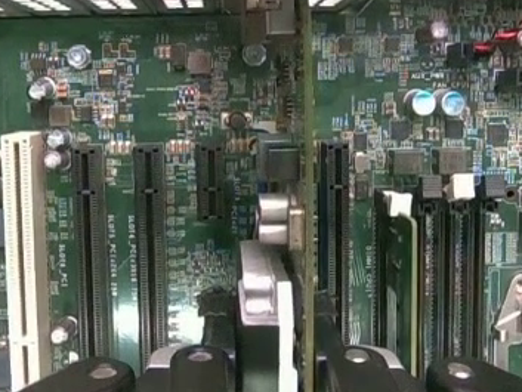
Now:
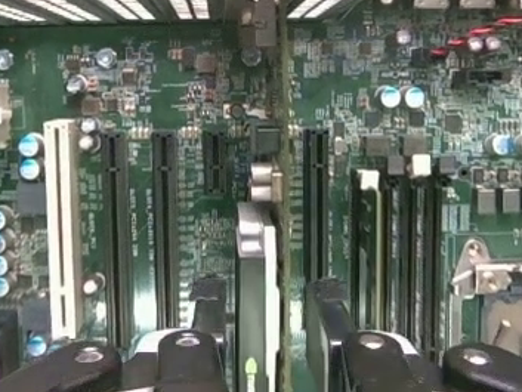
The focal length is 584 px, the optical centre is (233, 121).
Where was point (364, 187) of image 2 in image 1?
[393, 213]
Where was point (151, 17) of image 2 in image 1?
[131, 4]
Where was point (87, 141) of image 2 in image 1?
[55, 157]
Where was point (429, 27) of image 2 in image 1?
[468, 19]
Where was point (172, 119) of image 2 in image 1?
[158, 130]
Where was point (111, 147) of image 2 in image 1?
[84, 164]
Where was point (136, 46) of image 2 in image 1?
[116, 42]
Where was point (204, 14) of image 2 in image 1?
[198, 1]
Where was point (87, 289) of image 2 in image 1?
[56, 337]
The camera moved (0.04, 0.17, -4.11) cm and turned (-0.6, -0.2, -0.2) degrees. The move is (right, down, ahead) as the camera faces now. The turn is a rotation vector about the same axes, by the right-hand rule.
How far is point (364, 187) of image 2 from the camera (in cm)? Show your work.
Same point in image 1: (393, 213)
Lens distortion: small
Without the rotation = (393, 213) rotated by (0.6, 0.2, 0.2) degrees = (395, 207)
Parallax in x = 395 - 364 = 31 px
Pixels from centre = 395 - 233 = 162 px
Depth = (focal length · move right - pixels from centre · move ahead) / parallax = (584 · 0.04 - 162 · (-4.11)) / 31 = (23.36 - (-665.82)) / 31 = 689.18 / 31 = 22.2 cm
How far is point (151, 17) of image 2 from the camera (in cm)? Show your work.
Same point in image 1: (131, 4)
Lens distortion: small
Without the rotation = (131, 4) rotated by (0.6, 0.2, 0.2) degrees = (133, -3)
Parallax in y = -3 - 17 = -20 px
Pixels from centre = -3 - 121 = -124 px
Depth = (focal length · move down - pixels from centre · move ahead) / parallax = (584 · 0.17 - (-124) · (-4.11)) / (-20) = (99.28 - 509.64) / (-20) = -410.36 / (-20) = 20.5 cm
